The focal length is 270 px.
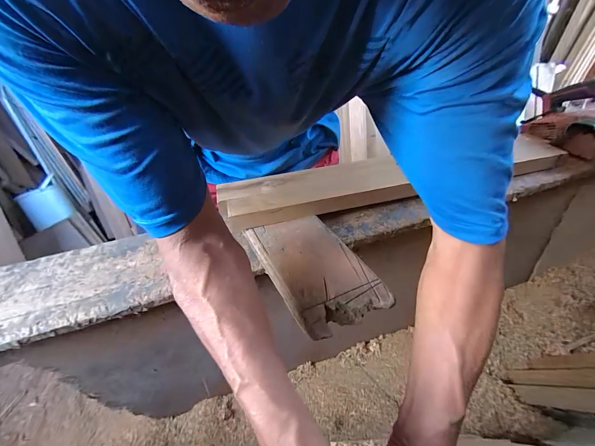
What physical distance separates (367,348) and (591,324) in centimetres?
56.1

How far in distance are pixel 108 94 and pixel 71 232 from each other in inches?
53.76

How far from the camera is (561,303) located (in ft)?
2.439

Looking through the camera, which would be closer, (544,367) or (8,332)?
(8,332)

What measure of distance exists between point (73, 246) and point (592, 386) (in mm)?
1702

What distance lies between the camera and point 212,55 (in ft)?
0.674

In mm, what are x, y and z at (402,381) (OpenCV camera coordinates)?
(273, 412, 704)

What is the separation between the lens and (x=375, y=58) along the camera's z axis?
230 millimetres

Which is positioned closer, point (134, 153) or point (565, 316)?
point (134, 153)

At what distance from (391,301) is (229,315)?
0.213 meters

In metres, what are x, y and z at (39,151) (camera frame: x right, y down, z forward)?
(-1.206, -0.331, 1.271)

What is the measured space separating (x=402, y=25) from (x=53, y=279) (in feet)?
2.024

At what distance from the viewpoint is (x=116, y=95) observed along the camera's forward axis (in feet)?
0.651

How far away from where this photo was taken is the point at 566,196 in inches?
25.89

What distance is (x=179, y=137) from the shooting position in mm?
256

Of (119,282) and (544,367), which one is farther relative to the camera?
(544,367)

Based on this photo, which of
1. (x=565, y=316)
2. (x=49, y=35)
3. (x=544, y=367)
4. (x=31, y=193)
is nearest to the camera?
(x=49, y=35)

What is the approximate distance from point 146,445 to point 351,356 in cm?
57.8

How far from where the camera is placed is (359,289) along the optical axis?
371mm

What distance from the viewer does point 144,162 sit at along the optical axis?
0.230m

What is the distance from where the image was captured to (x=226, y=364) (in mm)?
230

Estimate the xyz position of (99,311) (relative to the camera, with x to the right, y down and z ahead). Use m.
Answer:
(-0.300, 0.134, 0.411)

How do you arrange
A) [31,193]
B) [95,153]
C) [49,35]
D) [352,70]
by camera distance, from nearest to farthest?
[49,35]
[95,153]
[352,70]
[31,193]
